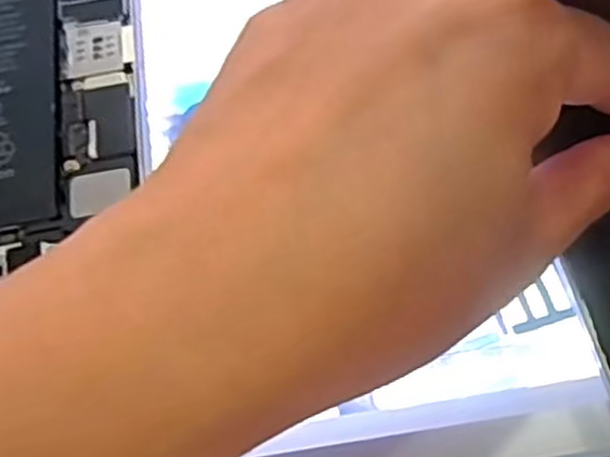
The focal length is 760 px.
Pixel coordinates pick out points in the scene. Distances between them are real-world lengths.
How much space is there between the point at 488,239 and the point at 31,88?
140 millimetres

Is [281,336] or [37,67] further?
[37,67]

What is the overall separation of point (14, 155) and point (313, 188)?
0.12 meters

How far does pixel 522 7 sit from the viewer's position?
0.12 metres

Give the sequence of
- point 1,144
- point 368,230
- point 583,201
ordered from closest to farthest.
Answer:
point 368,230 → point 583,201 → point 1,144

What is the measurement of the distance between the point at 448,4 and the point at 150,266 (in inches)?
2.49

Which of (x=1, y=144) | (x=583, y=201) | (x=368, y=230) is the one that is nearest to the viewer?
(x=368, y=230)

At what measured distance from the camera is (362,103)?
0.408 feet

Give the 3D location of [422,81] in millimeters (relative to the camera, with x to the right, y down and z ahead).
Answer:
(19, -24, 122)

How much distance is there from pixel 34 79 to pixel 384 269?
0.14 metres

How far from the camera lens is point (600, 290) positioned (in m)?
0.17

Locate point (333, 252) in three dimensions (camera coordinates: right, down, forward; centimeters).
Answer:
(0.5, 0.4, 11.7)

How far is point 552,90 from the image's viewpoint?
125mm

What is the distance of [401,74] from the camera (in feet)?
0.41

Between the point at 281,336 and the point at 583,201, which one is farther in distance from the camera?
the point at 583,201

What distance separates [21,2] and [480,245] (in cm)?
16.0

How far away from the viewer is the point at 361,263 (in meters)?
0.12

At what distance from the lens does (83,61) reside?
0.723 ft

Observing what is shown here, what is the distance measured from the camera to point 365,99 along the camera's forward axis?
0.12m

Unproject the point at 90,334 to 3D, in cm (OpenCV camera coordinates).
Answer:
(-3.0, 1.5, 12.2)

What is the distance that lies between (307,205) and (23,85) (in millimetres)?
128

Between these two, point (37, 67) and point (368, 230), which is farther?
point (37, 67)

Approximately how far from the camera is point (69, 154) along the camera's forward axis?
0.688 ft
